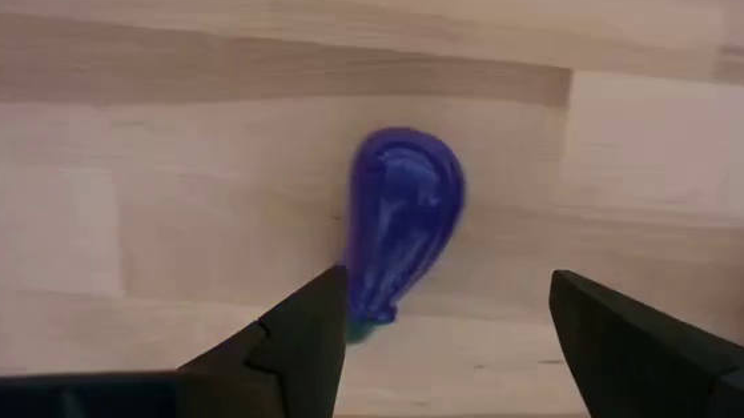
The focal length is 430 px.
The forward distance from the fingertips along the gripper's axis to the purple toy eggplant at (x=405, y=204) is 2.1 cm.
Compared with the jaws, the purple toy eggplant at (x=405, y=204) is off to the left.
